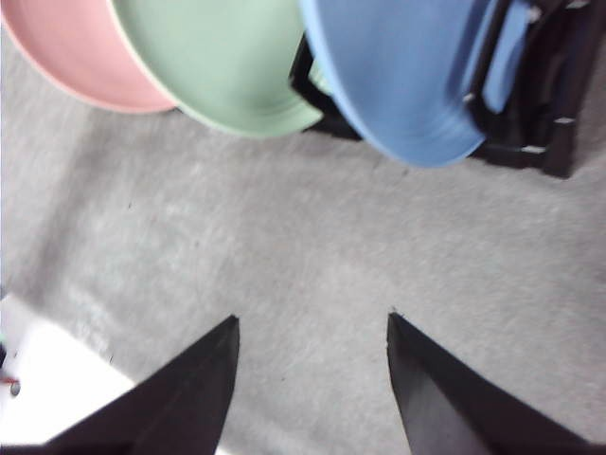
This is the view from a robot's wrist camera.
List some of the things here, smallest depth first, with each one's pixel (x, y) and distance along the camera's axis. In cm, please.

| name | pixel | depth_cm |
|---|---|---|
| blue plate | [401, 72] | 23.8 |
| black dish rack | [537, 126] | 26.6 |
| green plate | [226, 64] | 31.7 |
| pink plate | [77, 45] | 39.9 |
| white object | [63, 381] | 44.2 |

